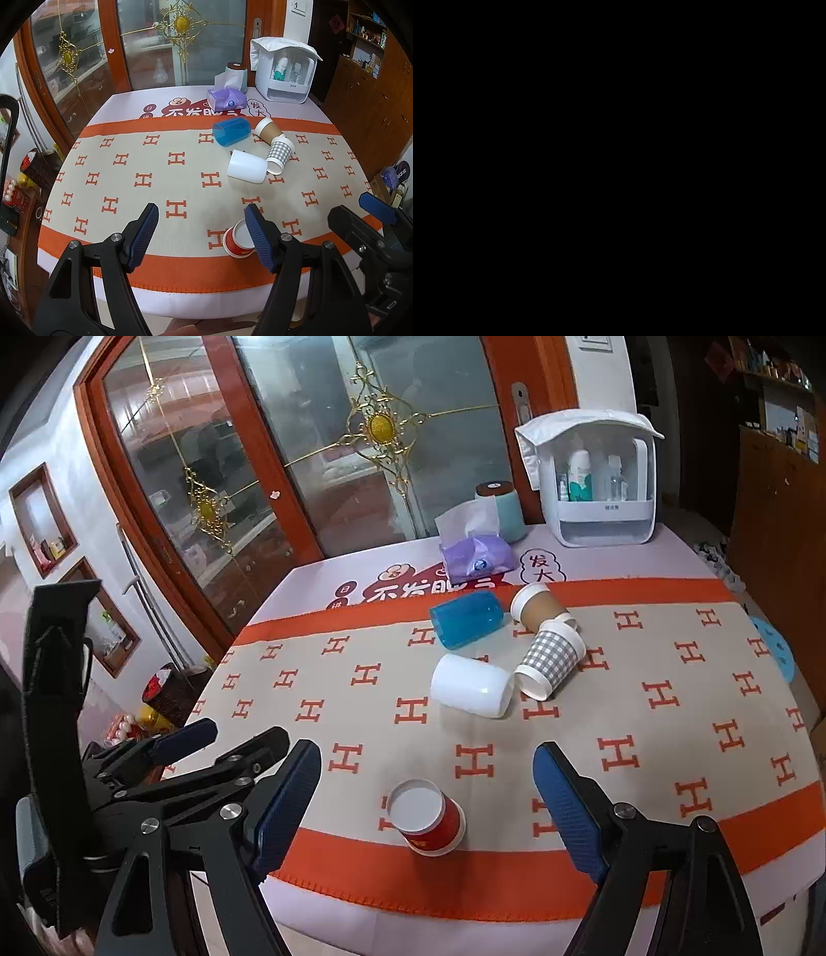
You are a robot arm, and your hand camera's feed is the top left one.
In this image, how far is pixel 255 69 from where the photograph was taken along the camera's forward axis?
694 mm

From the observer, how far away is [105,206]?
1.137 ft

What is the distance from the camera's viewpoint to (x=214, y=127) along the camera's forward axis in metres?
0.467

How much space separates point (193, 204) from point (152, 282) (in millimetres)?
205

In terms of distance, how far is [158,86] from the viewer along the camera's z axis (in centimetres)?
79.2

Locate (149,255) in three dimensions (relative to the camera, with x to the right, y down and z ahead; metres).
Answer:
(-0.113, 0.194, 0.281)

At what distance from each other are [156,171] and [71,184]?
311mm

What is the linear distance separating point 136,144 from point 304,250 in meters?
0.508

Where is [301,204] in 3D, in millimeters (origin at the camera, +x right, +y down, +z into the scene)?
(257, 109, 348)

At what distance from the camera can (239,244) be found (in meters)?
0.233

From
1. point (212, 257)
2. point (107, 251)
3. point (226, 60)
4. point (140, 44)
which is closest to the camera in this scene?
point (107, 251)

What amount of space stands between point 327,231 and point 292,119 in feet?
1.542

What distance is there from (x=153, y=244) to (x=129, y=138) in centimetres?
36.1

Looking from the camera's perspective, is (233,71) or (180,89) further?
(180,89)

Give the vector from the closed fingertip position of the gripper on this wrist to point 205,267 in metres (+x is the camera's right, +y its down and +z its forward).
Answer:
(0.006, 0.173, 0.139)

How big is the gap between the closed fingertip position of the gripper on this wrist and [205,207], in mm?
233

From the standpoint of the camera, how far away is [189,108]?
0.610m

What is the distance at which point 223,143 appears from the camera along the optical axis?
18.43 inches

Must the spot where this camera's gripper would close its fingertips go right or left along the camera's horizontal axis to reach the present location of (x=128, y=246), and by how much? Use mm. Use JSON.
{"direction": "left", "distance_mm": 39}

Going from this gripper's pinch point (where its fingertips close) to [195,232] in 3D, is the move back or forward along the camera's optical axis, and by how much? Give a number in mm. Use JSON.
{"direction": "forward", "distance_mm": 187}

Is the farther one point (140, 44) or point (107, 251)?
point (140, 44)

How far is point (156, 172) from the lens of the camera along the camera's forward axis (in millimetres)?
415

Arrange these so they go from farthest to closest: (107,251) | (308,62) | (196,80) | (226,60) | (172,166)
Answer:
(196,80), (226,60), (308,62), (172,166), (107,251)

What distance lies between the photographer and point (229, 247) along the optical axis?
0.271 metres

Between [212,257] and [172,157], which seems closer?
[212,257]

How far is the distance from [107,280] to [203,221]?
11.97 inches

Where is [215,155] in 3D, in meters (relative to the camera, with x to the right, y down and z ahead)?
(0.035, -0.022, 0.453)
